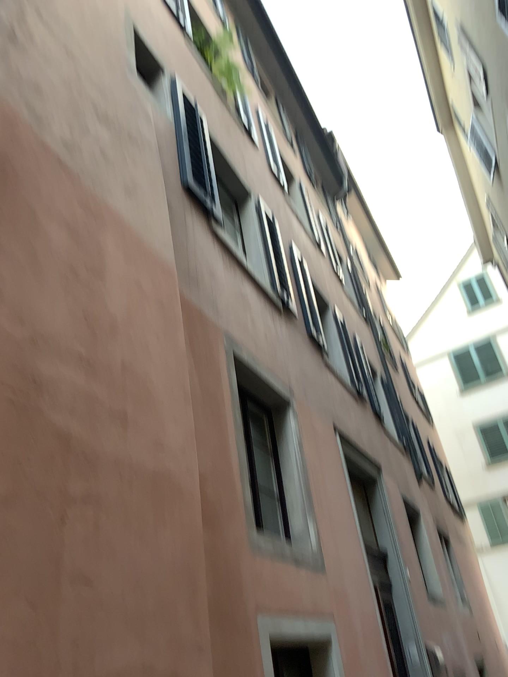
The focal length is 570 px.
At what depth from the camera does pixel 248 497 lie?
12.2 ft

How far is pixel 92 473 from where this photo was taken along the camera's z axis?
6.49ft

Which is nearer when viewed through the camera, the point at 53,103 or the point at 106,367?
the point at 106,367

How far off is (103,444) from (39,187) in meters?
1.07

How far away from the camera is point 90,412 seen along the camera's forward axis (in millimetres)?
2086

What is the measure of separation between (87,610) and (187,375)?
1468 millimetres

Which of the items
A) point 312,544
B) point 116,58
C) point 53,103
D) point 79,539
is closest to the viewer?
point 79,539

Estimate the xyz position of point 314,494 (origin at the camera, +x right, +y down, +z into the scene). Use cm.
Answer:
(49, 129, 466)

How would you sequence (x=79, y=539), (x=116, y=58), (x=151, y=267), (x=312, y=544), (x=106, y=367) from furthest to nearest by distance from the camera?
(x=312, y=544) > (x=116, y=58) > (x=151, y=267) > (x=106, y=367) > (x=79, y=539)

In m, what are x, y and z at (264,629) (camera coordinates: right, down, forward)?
(0.05, 1.64, 3.19)

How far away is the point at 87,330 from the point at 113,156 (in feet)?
4.34

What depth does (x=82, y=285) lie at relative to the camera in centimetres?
234

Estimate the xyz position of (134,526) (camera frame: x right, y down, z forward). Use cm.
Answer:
(-44, 70, 209)

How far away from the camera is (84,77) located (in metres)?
3.18

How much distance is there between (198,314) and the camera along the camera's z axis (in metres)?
3.64

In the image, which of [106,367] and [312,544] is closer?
[106,367]

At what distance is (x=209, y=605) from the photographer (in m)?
2.51

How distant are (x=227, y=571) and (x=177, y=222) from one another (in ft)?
7.22

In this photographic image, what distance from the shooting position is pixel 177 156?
169 inches

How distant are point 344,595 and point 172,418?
269 centimetres

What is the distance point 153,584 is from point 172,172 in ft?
9.38

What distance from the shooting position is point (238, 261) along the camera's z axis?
486 cm

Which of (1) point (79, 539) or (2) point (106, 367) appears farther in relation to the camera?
(2) point (106, 367)
